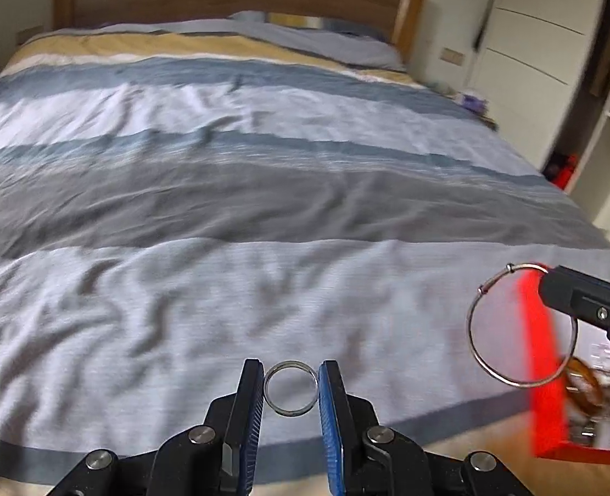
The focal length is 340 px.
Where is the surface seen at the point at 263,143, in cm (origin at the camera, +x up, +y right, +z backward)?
(15.5, -6.0, -48.4)

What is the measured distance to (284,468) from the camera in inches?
6.41

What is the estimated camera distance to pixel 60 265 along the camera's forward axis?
23.7cm

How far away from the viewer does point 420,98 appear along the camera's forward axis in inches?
41.32

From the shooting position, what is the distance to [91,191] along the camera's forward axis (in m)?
0.321

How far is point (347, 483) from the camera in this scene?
0.059 meters

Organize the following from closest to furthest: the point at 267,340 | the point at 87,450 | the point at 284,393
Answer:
the point at 87,450
the point at 284,393
the point at 267,340

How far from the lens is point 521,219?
0.481 meters

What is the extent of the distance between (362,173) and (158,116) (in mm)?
351

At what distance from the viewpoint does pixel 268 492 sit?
0.150m

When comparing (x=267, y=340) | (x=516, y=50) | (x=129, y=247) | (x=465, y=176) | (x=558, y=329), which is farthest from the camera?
(x=516, y=50)

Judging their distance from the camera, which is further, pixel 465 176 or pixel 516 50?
pixel 516 50

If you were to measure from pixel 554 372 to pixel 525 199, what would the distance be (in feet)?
1.547

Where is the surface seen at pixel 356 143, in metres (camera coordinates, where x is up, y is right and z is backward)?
(0.181, 0.088, -0.560)

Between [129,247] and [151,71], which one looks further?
[151,71]

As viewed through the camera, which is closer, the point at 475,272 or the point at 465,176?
the point at 475,272

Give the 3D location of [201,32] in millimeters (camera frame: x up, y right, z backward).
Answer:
(850, -383, -1080)

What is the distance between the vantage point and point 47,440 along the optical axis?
0.442ft

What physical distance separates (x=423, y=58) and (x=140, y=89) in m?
1.677

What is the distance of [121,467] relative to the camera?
56 mm

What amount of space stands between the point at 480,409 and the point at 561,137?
170.7cm

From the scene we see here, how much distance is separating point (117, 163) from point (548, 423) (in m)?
0.530

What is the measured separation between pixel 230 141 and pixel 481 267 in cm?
37.4
